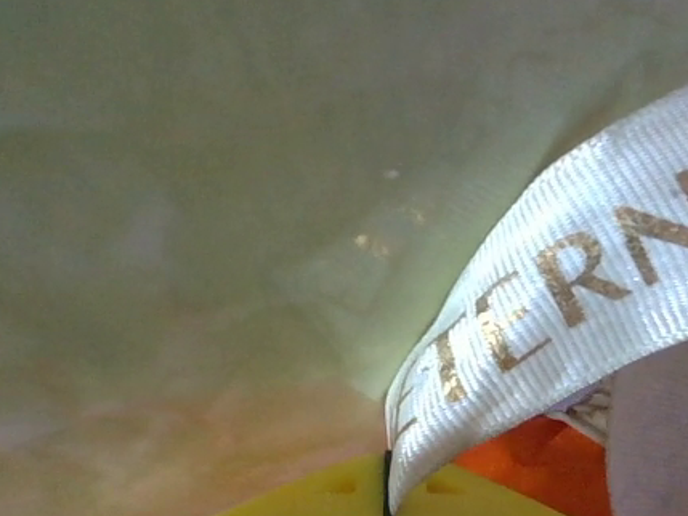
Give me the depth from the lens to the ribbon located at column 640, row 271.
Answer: Its depth is about 6.4 centimeters.
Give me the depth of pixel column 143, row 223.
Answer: Its depth is about 4.7 centimeters.
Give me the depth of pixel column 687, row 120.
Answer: Its depth is about 6.6 centimeters.
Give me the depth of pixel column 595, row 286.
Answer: Its depth is about 6.5 centimeters.
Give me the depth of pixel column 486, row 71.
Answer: Its depth is about 5.2 centimeters.
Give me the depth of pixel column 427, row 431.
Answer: Its depth is about 7.5 centimeters.
